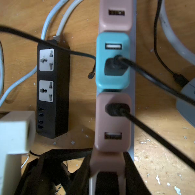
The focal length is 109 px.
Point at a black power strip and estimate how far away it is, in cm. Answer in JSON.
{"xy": [54, 89], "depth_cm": 18.1}
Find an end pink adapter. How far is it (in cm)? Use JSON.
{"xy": [106, 162], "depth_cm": 7.1}
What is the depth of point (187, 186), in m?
0.141
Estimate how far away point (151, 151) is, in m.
0.156
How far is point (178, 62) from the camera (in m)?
0.138
